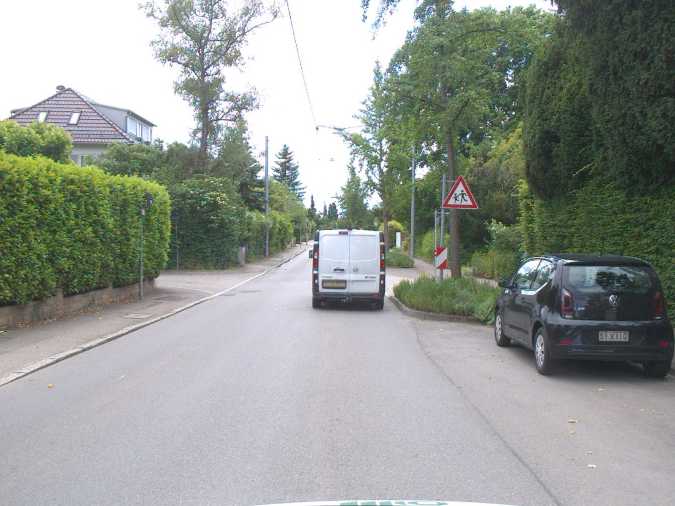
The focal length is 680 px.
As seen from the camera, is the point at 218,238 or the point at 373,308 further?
the point at 218,238

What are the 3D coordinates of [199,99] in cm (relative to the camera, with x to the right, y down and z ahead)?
(-782, -833, 3890)

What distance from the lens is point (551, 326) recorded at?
27.2 ft

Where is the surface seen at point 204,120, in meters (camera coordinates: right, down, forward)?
(-7.18, -6.85, 37.16)

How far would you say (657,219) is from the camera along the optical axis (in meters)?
12.7

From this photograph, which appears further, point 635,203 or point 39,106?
point 39,106

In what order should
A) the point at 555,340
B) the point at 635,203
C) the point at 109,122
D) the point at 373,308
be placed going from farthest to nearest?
the point at 109,122 → the point at 373,308 → the point at 635,203 → the point at 555,340

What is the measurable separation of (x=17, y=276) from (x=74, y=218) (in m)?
2.35

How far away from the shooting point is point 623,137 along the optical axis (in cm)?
1229

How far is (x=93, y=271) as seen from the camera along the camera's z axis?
1588cm

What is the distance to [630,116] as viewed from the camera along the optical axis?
1173cm

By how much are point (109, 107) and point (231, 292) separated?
92.9 ft

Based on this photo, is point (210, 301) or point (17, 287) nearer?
point (17, 287)

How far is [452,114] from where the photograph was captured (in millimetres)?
15145

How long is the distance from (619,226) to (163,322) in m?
10.0

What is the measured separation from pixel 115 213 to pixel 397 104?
24.4 feet

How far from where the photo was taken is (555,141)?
17797 mm

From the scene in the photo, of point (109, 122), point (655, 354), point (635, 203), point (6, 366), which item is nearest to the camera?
point (655, 354)

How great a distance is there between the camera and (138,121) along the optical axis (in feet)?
163

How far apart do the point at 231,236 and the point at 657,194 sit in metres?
26.8

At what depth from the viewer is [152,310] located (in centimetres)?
1667

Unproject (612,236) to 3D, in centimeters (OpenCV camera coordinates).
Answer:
(611, -35, 1498)

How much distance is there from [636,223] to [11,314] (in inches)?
481
